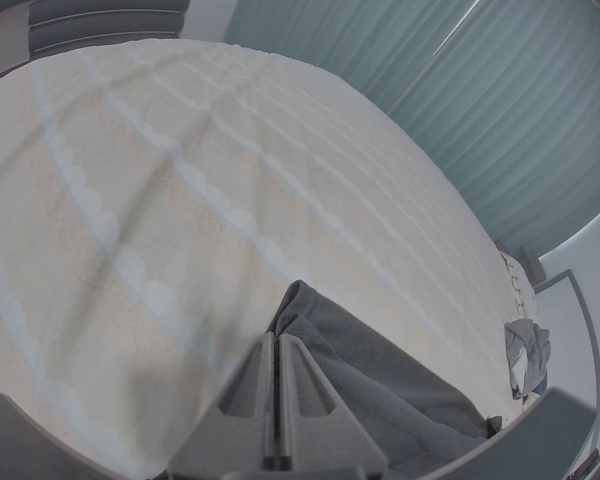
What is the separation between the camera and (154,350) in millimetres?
77

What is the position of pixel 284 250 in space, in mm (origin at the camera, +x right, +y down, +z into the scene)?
(-12, 8, 152)

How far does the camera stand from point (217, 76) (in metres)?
0.254

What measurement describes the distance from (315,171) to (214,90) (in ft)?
0.629

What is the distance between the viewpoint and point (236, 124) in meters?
0.201

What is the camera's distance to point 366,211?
0.243m

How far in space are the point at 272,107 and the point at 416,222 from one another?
0.985 ft

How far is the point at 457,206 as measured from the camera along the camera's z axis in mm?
656

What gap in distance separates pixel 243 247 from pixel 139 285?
70 mm

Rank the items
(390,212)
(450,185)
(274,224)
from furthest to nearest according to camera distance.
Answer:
(450,185) → (390,212) → (274,224)

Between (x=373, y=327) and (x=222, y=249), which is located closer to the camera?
(x=222, y=249)

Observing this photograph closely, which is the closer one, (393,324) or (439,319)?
(393,324)

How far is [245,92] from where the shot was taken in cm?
25.9

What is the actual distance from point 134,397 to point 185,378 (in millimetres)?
29

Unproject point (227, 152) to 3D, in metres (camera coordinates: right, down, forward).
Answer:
(-0.067, -0.083, 0.170)

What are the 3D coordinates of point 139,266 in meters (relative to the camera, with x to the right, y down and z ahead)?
(-0.091, 0.016, 0.092)

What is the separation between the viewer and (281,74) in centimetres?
40.8

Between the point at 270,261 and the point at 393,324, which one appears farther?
the point at 393,324

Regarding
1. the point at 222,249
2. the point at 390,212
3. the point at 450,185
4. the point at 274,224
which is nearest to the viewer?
the point at 222,249

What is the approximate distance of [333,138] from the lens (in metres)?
0.314

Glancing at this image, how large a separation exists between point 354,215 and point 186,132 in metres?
0.195

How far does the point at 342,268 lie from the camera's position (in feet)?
0.574

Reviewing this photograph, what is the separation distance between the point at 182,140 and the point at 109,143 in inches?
2.54
